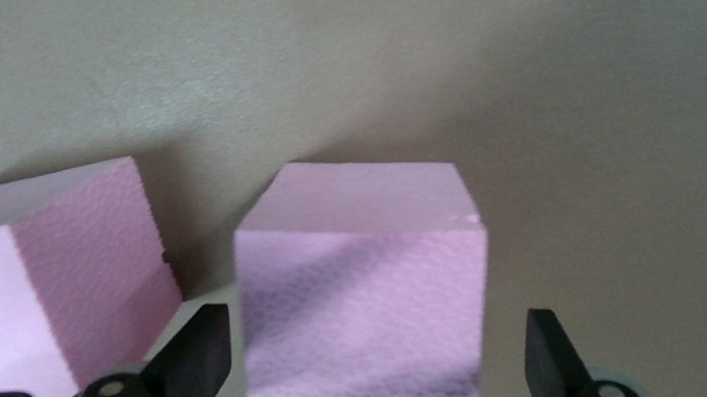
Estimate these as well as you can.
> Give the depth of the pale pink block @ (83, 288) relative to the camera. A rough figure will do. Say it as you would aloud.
Fourteen centimetres
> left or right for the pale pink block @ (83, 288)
Left
